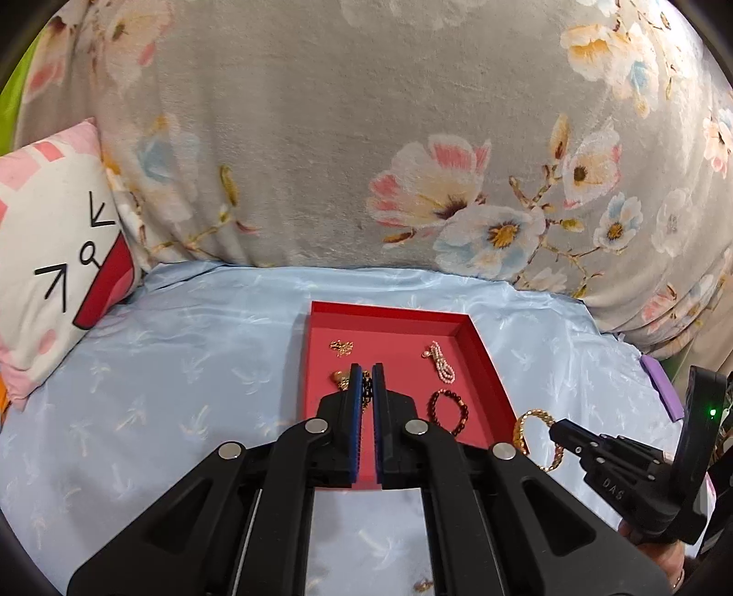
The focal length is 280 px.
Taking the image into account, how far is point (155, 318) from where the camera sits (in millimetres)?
327

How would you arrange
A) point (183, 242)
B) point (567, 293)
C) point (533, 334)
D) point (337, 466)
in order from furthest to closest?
point (567, 293) > point (533, 334) > point (183, 242) > point (337, 466)

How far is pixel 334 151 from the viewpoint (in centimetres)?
35.3

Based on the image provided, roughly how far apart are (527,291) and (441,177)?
37.3cm

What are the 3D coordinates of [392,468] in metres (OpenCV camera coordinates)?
(0.007, 0.044, 0.063)

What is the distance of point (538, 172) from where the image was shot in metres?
0.370

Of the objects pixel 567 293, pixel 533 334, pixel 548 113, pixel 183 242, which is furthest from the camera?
pixel 567 293

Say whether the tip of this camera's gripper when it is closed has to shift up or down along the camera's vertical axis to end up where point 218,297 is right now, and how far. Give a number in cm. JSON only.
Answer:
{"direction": "up", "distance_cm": 3.5}

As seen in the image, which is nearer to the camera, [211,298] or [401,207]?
[211,298]

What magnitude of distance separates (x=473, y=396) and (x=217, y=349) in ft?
1.160

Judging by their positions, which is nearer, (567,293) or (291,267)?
(291,267)

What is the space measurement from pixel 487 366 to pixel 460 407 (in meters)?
0.067

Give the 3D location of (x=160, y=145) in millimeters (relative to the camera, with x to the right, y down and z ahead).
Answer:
(-312, -230, 294)

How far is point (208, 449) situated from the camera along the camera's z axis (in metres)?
0.225

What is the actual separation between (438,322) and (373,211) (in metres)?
0.202

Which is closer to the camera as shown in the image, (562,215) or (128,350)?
(128,350)

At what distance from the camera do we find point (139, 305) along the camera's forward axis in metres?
0.365

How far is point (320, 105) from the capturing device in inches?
11.87

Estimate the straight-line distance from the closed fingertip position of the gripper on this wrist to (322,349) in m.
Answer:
0.255

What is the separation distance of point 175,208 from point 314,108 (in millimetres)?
281

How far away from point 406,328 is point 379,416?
345mm

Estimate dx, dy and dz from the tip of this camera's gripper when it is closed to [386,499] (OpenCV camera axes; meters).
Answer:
(0.020, 0.166, 0.097)

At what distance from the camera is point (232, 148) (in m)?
0.325

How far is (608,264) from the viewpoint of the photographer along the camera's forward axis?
507mm

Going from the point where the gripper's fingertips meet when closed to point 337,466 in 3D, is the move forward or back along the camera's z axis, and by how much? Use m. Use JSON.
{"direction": "back", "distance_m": 0.067}

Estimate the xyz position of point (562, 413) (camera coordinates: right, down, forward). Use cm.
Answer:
(31.5, 18.7, 34.4)

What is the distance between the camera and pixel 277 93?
0.921ft
